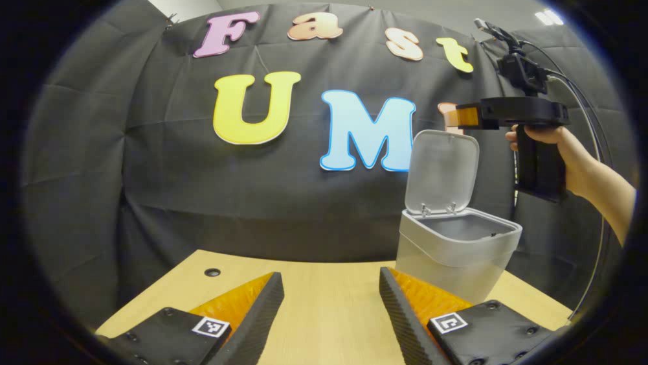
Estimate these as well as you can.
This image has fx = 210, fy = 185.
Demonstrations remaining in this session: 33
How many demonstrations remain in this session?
33 demonstrations
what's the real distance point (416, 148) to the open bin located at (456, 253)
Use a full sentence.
From point (416, 148) to the open bin located at (456, 253) it is 0.259 m.
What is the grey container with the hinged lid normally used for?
Holding rubbish
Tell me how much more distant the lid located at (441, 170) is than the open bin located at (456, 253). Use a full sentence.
The lid located at (441, 170) is farther from the camera than the open bin located at (456, 253) by 0.180 m.
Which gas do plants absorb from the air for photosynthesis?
Plants absorb carbon dioxide for photosynthesis.
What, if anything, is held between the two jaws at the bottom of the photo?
Nothing is held between the two jaws.
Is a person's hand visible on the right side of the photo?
Yes, a person's hand is visible on the right side.
